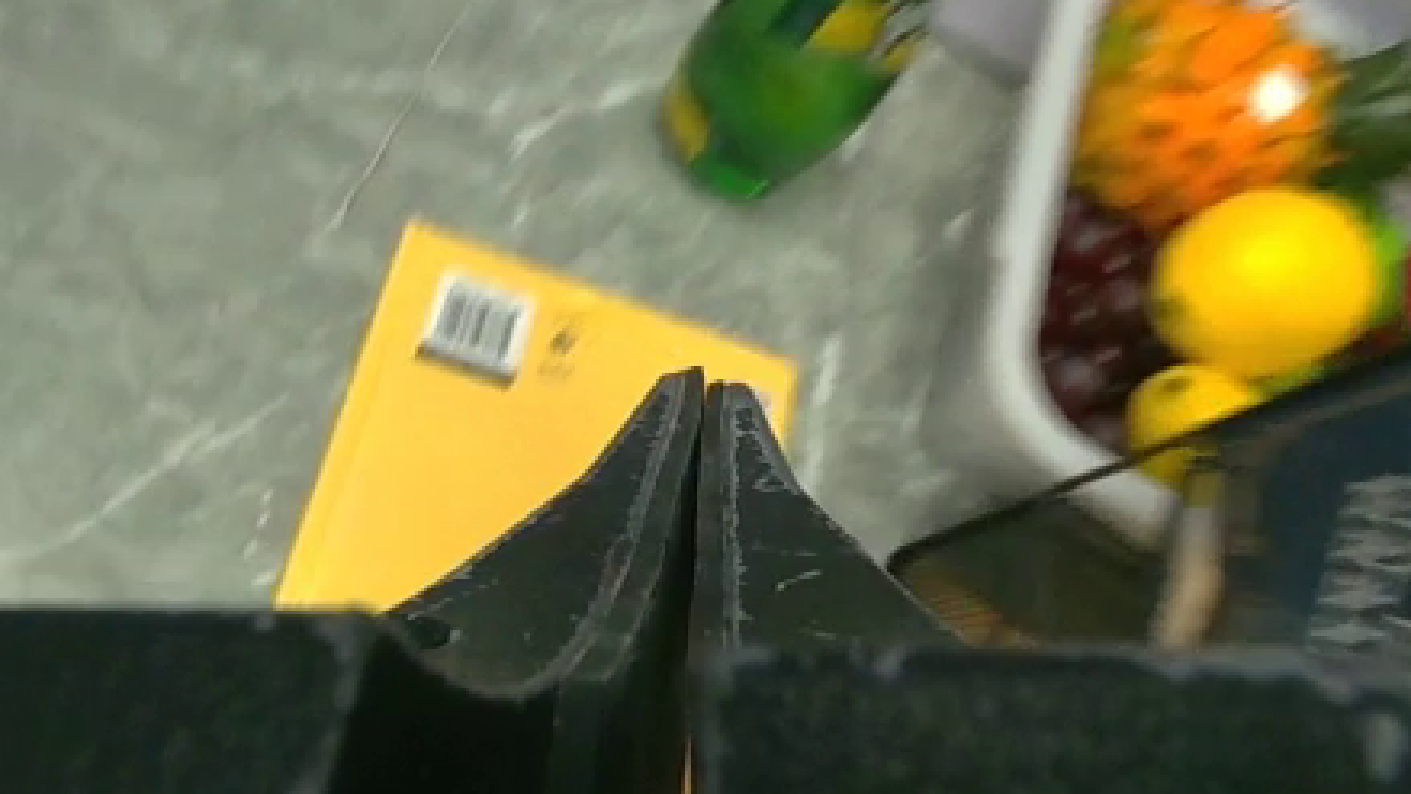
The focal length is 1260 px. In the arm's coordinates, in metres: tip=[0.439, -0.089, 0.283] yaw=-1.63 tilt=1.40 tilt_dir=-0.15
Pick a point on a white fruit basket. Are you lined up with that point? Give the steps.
White fruit basket: at (997, 425)
Where the gripper would land if it went straight down: (288, 704)
Error right in the picture ~ 0.182 m
Error up in the picture ~ 0.087 m
Picture right, in the arm's axes = (cos(yaw), sin(yaw)) = (cos(-1.63), sin(-1.63)) = (-0.059, -0.998)
Picture up, in the arm's axes = (-sin(yaw), cos(yaw)) = (0.998, -0.059)
Move = error right * picture right + error up * picture up = 0.182 * (-0.059, -0.998) + 0.087 * (0.998, -0.059) = (0.076, -0.187) m
Target = tip + move = (0.439, -0.089) + (0.076, -0.187) = (0.515, -0.276) m
Length of the move = sqrt(0.076**2 + (-0.187)**2) = 0.202 m
Lined up (within 0.02 m)? 0.202 >= 0.02, so no
